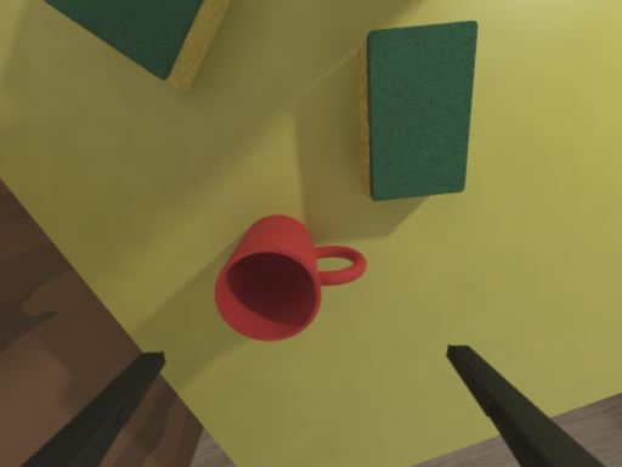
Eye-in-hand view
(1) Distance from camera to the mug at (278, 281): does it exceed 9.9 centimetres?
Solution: Yes
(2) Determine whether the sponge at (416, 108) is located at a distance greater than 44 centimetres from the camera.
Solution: No
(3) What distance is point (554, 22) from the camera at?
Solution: I'd estimate 19.6 centimetres.
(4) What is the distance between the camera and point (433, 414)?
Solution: I'd say 31.2 centimetres.
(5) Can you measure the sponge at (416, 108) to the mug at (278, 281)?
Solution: 17.8 centimetres
